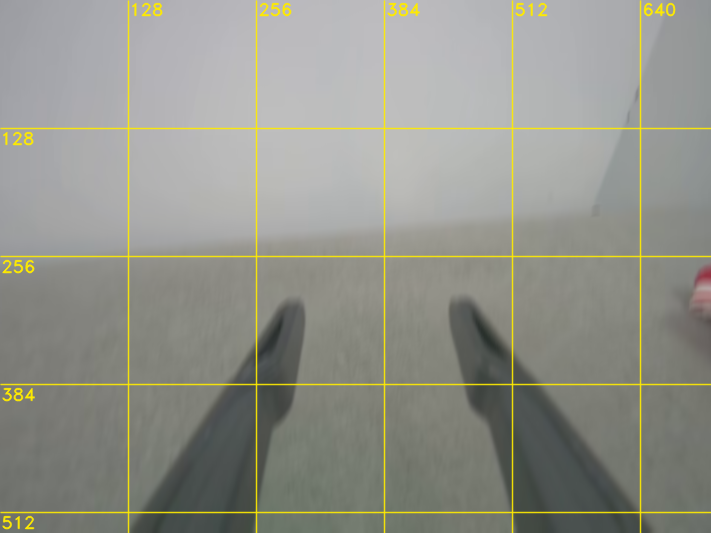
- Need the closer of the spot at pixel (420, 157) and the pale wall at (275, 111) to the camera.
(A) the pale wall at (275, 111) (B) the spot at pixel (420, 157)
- A
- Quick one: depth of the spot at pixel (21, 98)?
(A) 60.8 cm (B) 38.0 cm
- B
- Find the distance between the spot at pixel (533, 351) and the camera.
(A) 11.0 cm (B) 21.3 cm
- B
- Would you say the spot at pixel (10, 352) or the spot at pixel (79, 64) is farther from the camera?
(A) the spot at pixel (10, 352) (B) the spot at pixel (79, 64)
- B
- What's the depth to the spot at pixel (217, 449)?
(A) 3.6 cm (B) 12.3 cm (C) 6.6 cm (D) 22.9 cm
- C
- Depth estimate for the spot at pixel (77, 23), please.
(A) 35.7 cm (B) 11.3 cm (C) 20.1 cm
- A
